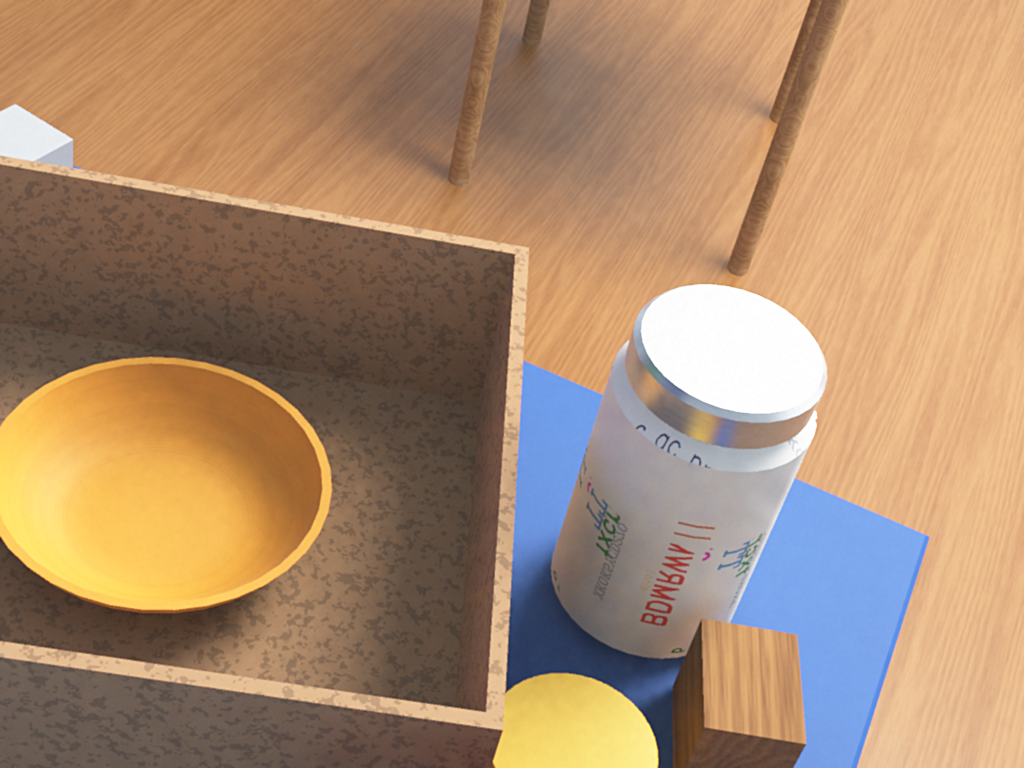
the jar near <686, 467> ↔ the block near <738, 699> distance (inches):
2.9
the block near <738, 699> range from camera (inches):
19.4
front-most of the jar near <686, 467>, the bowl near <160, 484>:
jar
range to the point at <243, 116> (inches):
84.8
